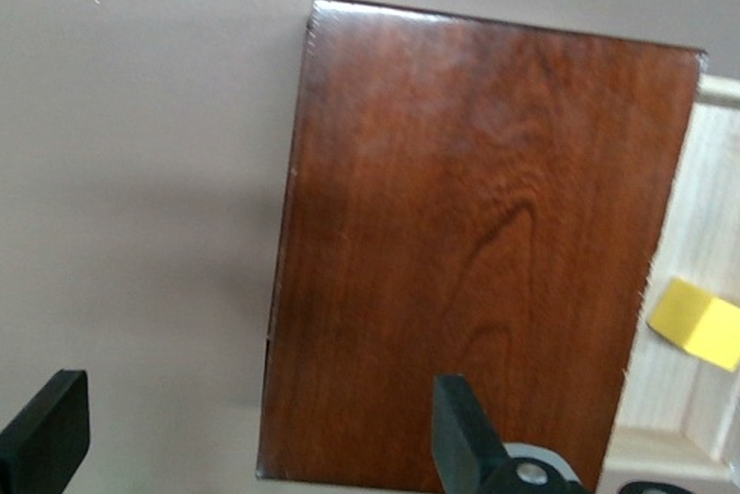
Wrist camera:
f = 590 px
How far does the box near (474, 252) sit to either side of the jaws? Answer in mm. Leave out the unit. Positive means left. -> -129
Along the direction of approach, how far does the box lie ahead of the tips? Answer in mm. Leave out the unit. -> 233
